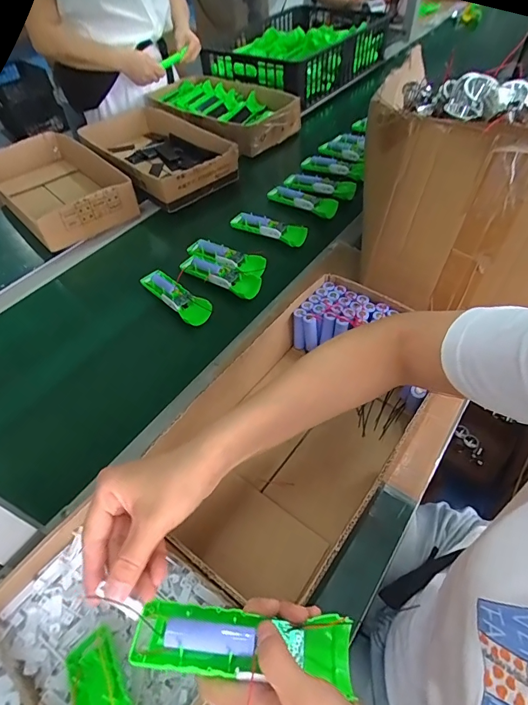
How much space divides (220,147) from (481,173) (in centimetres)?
57.1

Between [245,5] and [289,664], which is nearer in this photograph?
[289,664]

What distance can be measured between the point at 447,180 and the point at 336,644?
50.1cm

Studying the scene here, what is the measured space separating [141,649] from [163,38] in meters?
1.203

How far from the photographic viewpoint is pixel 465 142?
442 millimetres

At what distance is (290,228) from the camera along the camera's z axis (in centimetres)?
75.7

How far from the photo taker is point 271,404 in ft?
1.149

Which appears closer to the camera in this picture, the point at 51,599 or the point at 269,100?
the point at 51,599

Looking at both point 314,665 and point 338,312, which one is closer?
point 314,665

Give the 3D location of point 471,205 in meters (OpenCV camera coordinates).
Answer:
(0.266, -0.188, 0.518)

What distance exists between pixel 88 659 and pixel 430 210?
2.058 feet

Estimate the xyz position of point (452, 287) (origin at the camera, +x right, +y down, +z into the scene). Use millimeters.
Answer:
(267, -92, 573)

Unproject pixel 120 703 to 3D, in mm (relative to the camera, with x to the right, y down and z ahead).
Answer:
(-115, 279, 322)

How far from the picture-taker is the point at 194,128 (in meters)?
0.898

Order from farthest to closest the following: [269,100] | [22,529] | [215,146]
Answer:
[269,100] > [215,146] > [22,529]

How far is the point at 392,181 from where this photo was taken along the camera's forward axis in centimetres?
52.4

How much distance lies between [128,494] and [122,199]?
0.658 m

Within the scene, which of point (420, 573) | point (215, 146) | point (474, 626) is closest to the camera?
point (474, 626)

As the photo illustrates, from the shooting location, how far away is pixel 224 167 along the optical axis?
2.772ft

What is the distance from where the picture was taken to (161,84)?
1037 millimetres

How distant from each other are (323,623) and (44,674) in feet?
0.858

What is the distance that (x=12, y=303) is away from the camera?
744mm

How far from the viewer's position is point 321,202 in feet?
2.656
